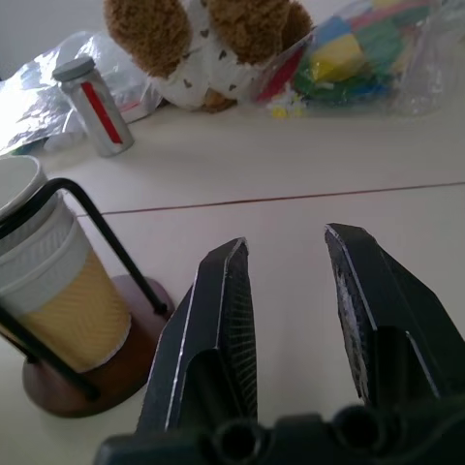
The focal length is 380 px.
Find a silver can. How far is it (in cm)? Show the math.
Position in the image: (82, 84)
Opposite edges: (78, 115), (111, 97)
Span in the image = sqrt((111 - 78)^2 + (115 - 97)^2) = 38 px
Real span ≈ 4.6 cm
Depth = focal length * real span / span in the image = 380 * 4.6 / 38 = 46.0 cm
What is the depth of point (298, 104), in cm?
42.9
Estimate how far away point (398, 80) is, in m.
0.375
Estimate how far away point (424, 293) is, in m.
0.067
